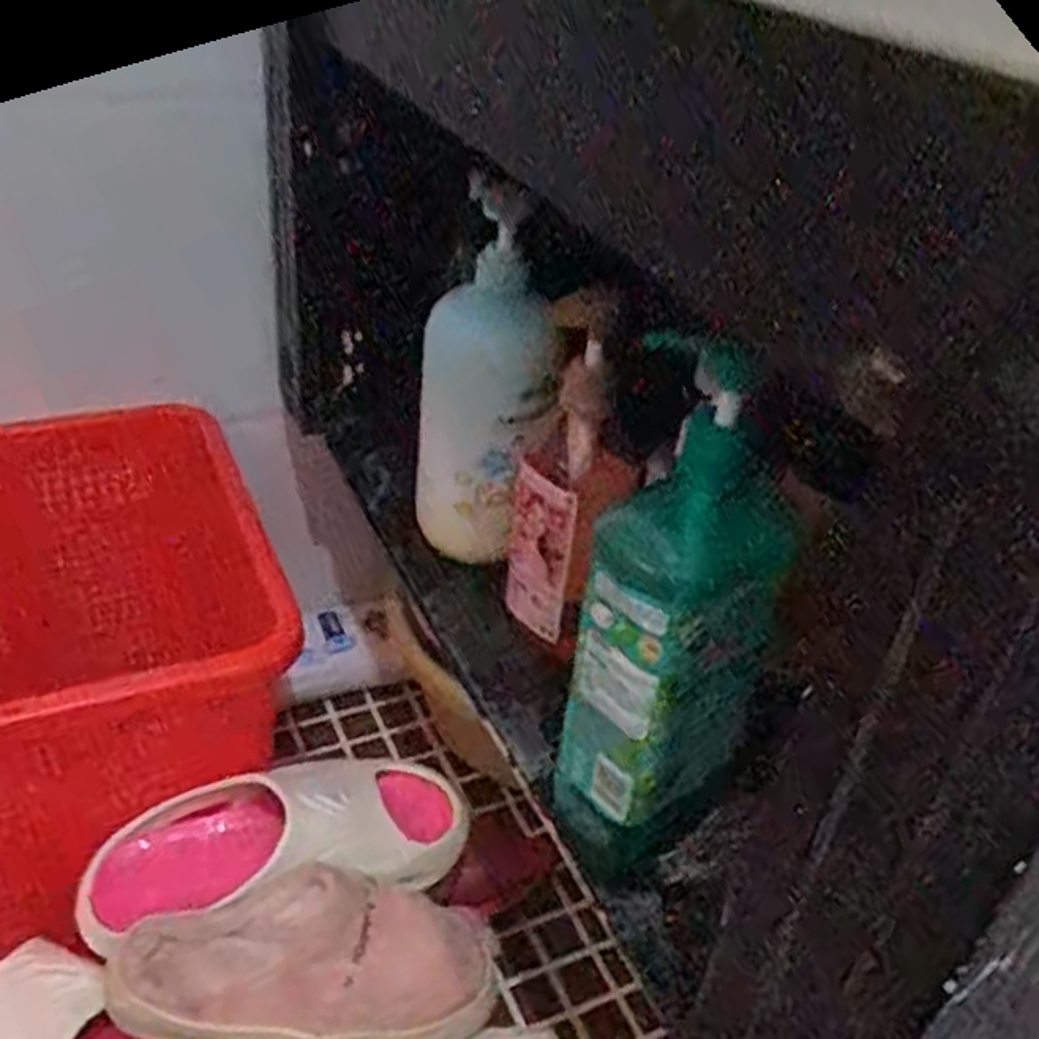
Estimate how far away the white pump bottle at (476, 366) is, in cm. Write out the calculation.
Endpoints: (496, 182), (476, 565)
Physical span ≈ 26.2 cm
Span in pixels = √((496 - 476)² + (565 - 182)²) = 384 px
Focal length ≈ 1010 px
Depth = focal length · physical span / span in pixels = 1010 · 26.2 / 384 = 68.9 cm
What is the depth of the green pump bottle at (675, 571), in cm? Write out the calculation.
Endpoints: (741, 350), (602, 875)
Physical span ≈ 26.4 cm
Span in pixels = √((741 - 602)² + (875 - 350)²) = 543 px
Depth = focal length · physical span / span in pixels = 1010 · 26.4 / 543 = 49.1 cm
